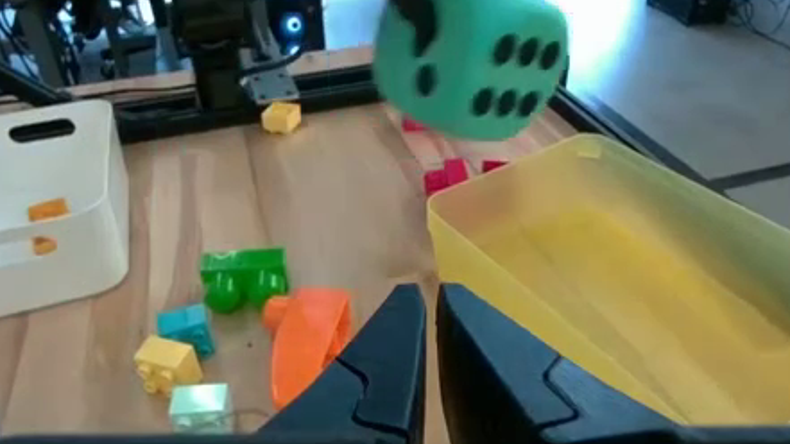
[request] Suppose the image were accidentally flipped horizontally. Would the green block at (246, 273) then show up to the right or left of the teal die at (477, 85)?
[reply] right
[request] The yellow tray at (715, 315) would end up on which side, right or left, if the picture were turned through 180°?
[reply] left
[request] In the image, which direction should the teal die at (477, 85) be nudged to increase its distance from the green block at (246, 273), left or right?
[reply] right
[request] With y measured upward from the image's bottom edge, is the y of the green block at (246, 273) less than the y of the teal die at (477, 85)?
[reply] yes
[request] Comparing closeness to the camera, which of these claims is a mistake: the teal die at (477, 85) is nearer or the green block at (246, 273) is nearer?
[reply] the green block is nearer
[request] When painting this scene from back to front, would the green block at (246, 273) be painted before the teal die at (477, 85)?
[reply] yes
